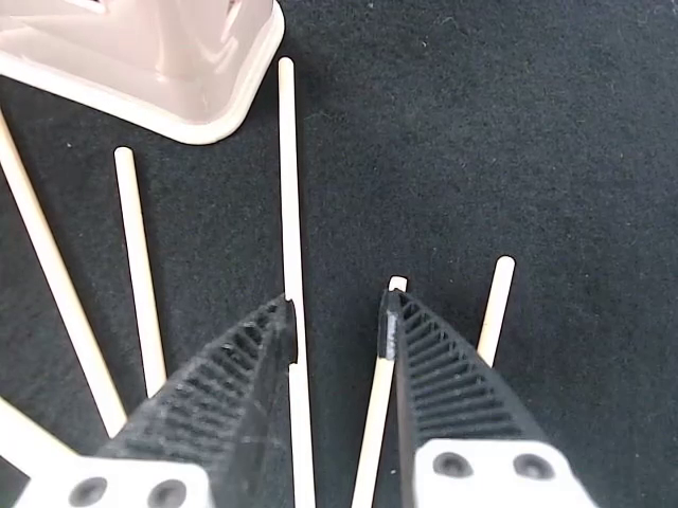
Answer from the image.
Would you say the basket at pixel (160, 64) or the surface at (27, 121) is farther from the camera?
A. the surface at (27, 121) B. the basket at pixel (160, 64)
A
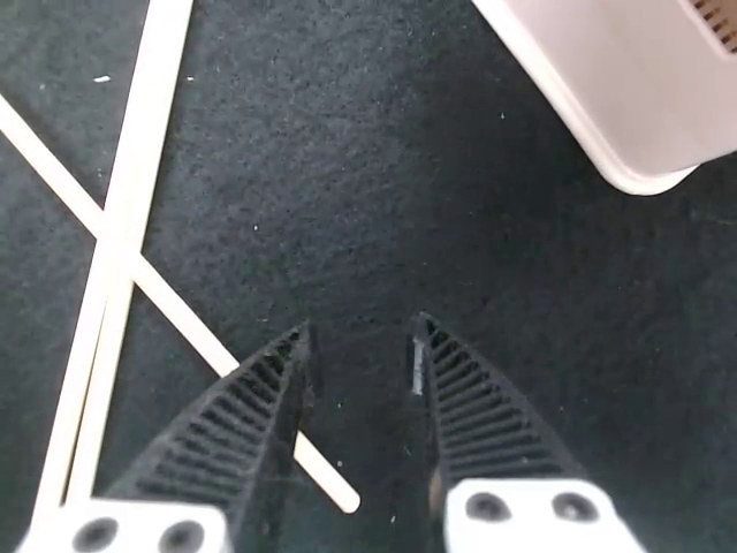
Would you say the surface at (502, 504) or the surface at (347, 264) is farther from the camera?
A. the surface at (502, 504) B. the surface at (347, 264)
B
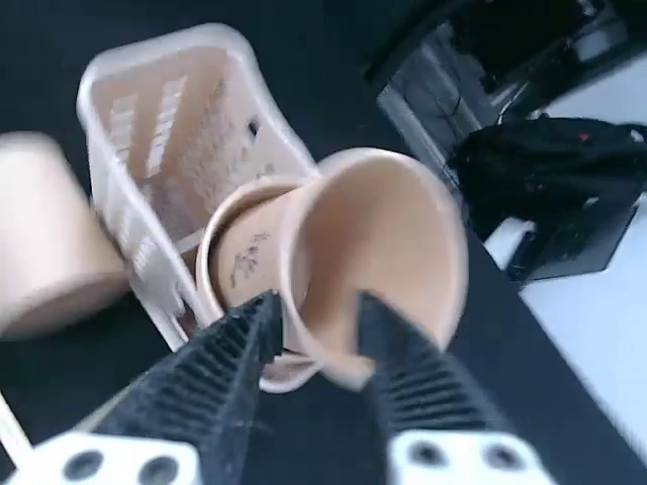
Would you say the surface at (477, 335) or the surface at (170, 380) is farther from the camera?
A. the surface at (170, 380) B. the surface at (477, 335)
B
